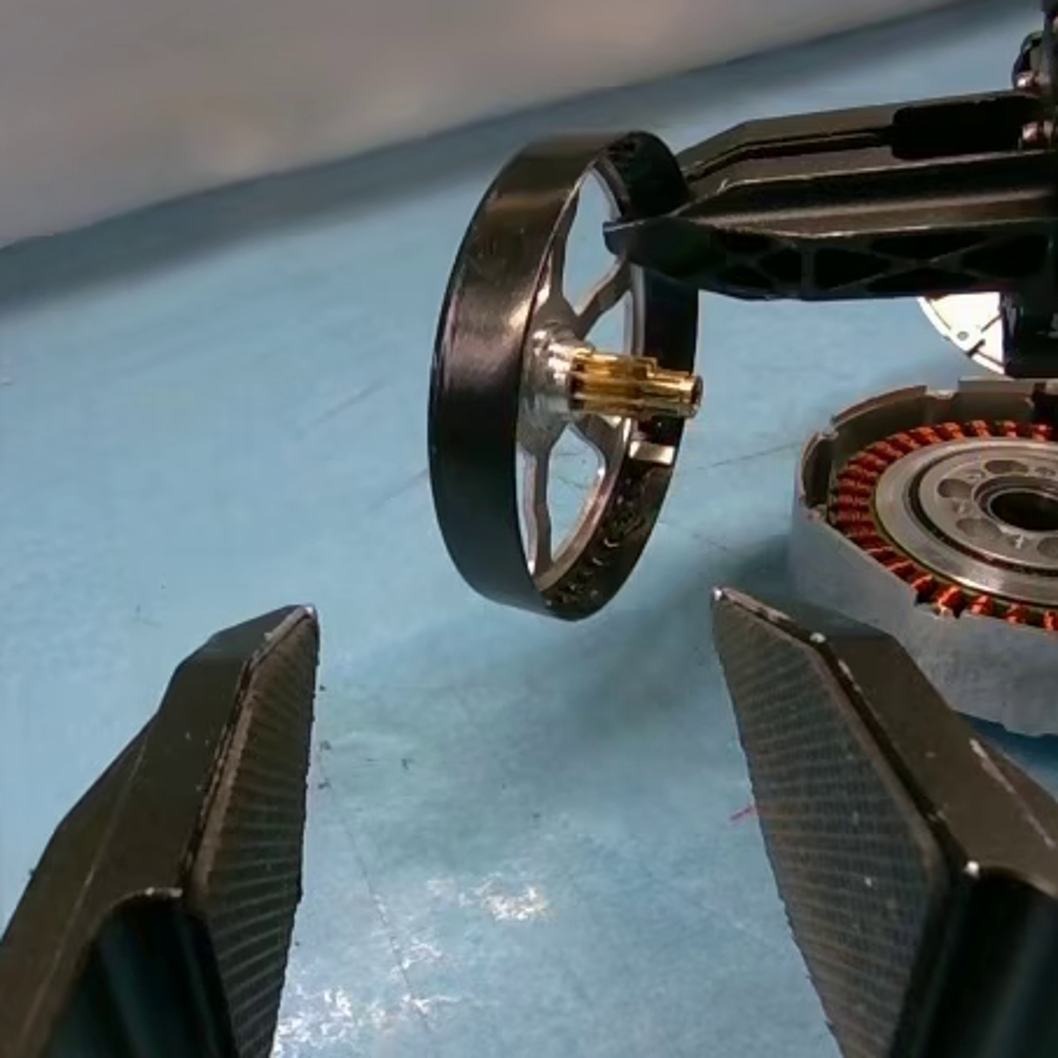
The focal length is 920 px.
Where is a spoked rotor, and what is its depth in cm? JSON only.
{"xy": [524, 379], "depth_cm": 13.4}
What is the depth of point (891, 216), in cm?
14.9
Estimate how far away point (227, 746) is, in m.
0.08
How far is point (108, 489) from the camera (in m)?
0.30
